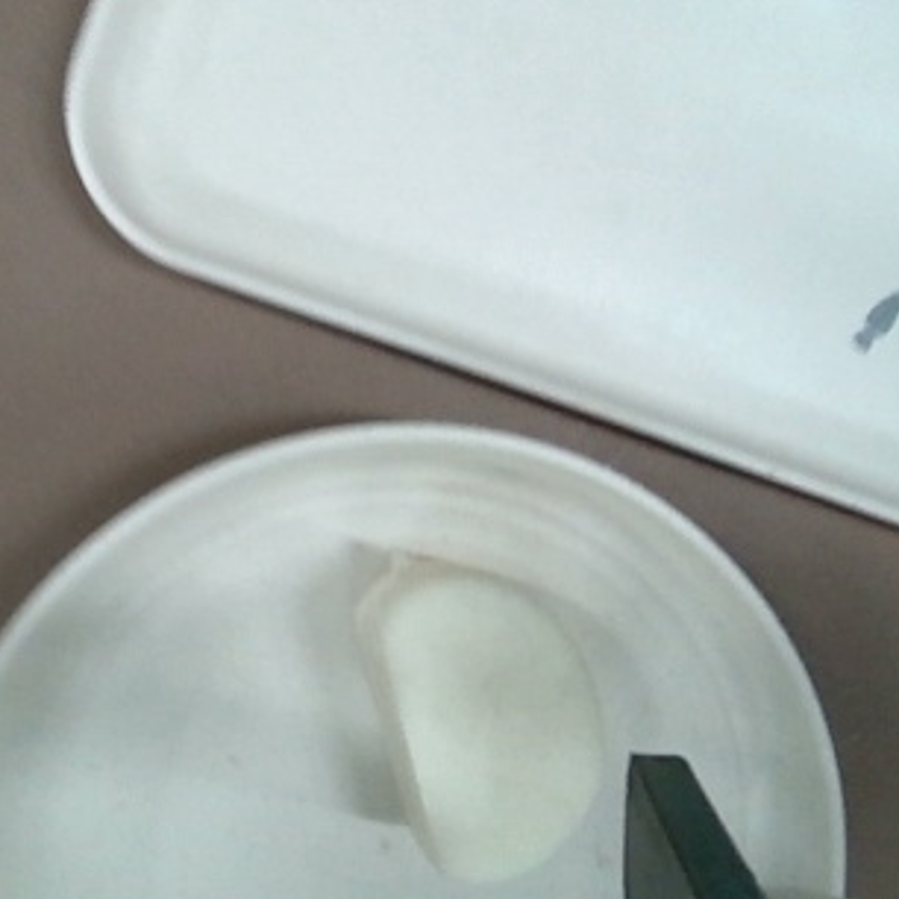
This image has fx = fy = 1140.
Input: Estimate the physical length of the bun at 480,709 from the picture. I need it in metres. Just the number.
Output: 0.062
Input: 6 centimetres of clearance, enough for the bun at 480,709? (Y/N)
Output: Y
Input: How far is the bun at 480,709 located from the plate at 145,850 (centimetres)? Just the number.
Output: 8.5
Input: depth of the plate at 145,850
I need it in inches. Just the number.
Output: 9.9
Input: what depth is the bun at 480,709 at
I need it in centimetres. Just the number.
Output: 22.3
